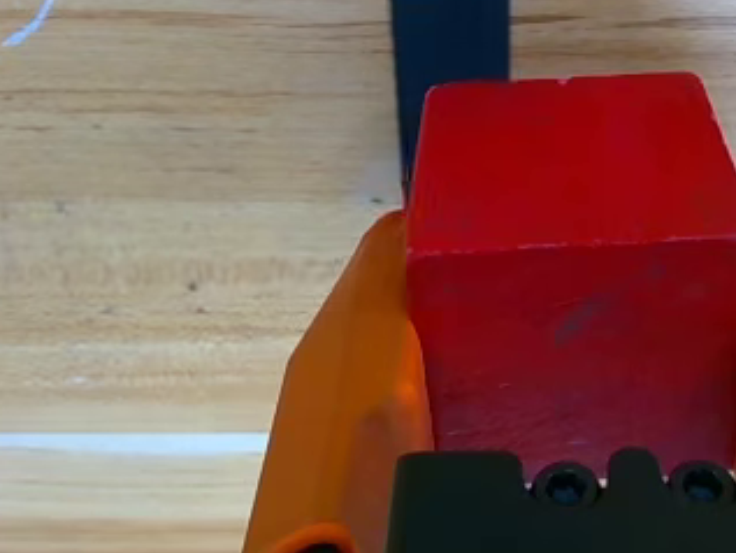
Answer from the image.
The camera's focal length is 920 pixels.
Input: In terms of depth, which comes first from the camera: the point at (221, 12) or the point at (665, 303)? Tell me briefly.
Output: the point at (665, 303)
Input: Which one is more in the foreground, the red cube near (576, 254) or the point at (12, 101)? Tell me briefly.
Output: The red cube near (576, 254).
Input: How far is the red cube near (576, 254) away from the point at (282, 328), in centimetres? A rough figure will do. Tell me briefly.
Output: Straight line: 10 centimeters.
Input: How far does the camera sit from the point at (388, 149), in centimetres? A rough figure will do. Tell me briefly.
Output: About 16 centimeters from the camera.
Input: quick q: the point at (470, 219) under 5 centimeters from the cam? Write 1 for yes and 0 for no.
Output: 0
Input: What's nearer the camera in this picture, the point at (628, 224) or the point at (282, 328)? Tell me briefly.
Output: Looks like the point at (628, 224).
